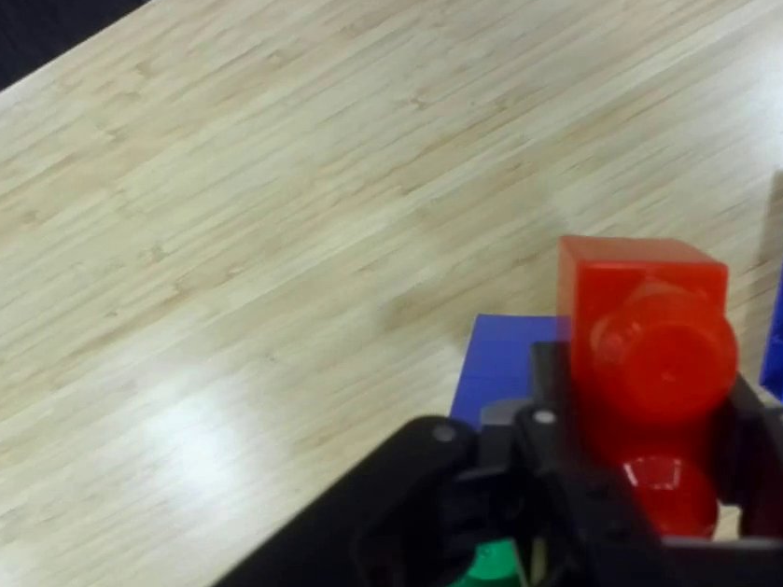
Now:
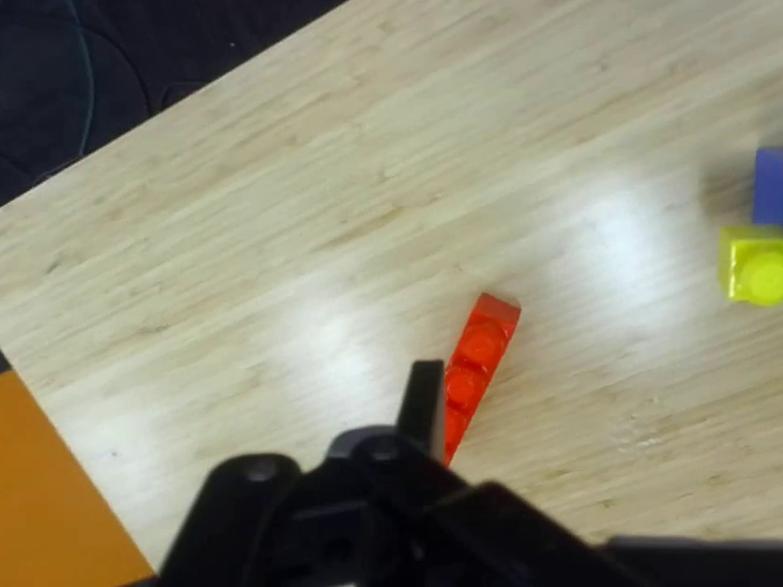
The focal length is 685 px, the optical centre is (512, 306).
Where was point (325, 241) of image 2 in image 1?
[90, 340]
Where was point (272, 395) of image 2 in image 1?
[38, 547]
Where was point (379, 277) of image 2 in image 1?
[169, 379]
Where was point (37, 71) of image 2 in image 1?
out of view
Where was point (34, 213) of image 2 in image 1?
out of view
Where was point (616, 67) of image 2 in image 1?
[437, 104]
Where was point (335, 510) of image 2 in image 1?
on the gripper
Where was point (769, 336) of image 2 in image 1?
hidden
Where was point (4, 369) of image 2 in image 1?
out of view
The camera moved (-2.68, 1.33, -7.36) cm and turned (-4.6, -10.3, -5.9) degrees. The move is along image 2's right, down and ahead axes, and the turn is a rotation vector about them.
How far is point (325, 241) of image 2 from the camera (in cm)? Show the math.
Match in image 1: (90, 340)
Lens distortion: small
With the camera's turn undone = (90, 340) rotated by (4.6, 10.3, 5.9) degrees = (245, 250)
Parallax in x = 245 - 325 = -80 px
Pixels from centre = 245 - 512 = -267 px
Depth = (focal length · move right - pixels from centre · move ahead) / parallax = (685 · (-2.68) - (-267) · (-7.36)) / (-80) = (-1835.8 - 1965.12) / (-80) = -3800.92 / (-80) = 47.5 cm
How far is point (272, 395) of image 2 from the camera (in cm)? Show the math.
Match in image 1: (38, 547)
Lens distortion: small
With the camera's turn undone = (38, 547) rotated by (4.6, 10.3, 5.9) degrees = (193, 429)
Parallax in x = 193 - 272 = -79 px
Pixels from centre = 193 - 512 = -319 px
Depth = (focal length · move right - pixels from centre · move ahead) / parallax = (685 · (-2.68) - (-319) · (-7.36)) / (-79) = (-1835.8 - 2347.84) / (-79) = -4183.64 / (-79) = 53.0 cm
